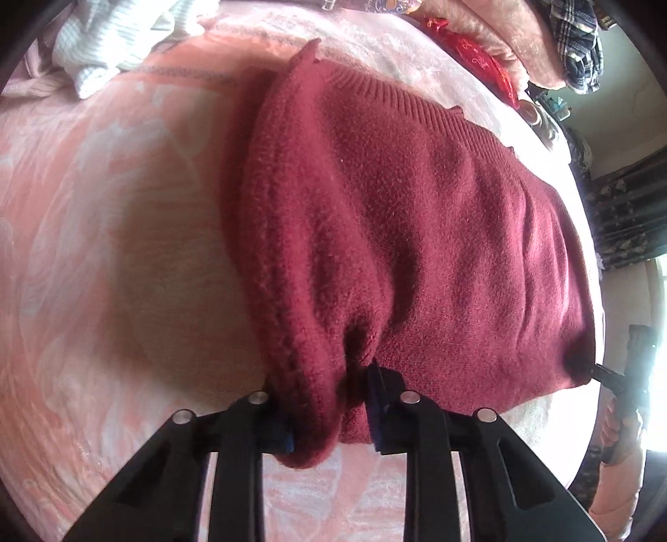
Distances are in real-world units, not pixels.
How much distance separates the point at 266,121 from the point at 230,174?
0.036 meters

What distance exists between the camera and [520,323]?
0.564ft

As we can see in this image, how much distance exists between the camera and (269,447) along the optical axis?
6.9 centimetres

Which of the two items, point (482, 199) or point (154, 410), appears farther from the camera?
point (482, 199)

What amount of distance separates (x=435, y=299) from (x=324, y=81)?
0.177 m

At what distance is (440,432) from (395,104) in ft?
0.703

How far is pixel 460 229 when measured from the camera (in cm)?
16.0

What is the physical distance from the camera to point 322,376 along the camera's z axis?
9.4 centimetres

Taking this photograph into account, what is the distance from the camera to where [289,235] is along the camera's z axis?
102mm

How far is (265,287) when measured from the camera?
0.094 m

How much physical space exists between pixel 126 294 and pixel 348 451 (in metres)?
0.154

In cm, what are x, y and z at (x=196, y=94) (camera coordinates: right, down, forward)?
(-10.4, -14.5, 13.6)

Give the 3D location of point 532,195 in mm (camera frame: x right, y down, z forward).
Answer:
(222, -98, 207)

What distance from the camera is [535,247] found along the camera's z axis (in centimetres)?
19.3

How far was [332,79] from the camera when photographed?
15.4 cm

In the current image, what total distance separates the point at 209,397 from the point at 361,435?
0.273 ft

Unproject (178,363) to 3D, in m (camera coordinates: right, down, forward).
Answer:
(-0.078, 0.040, 0.107)

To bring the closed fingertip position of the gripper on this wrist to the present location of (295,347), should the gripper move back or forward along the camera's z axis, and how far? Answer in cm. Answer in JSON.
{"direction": "back", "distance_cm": 3.9}

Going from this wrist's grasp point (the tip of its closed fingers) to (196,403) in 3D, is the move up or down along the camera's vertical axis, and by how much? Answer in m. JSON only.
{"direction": "down", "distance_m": 0.026}

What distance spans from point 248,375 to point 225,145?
135mm

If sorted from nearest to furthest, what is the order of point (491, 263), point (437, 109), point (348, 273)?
point (348, 273) < point (491, 263) < point (437, 109)

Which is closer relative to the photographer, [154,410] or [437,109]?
[154,410]

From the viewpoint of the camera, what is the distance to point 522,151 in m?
0.324

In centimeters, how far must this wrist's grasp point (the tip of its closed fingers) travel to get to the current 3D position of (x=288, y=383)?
4.5

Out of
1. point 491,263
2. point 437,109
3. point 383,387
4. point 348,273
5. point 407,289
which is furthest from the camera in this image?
point 437,109

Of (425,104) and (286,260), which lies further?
(425,104)

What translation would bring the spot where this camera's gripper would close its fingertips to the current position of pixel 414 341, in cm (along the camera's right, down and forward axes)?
(4.7, -0.2, 0.7)
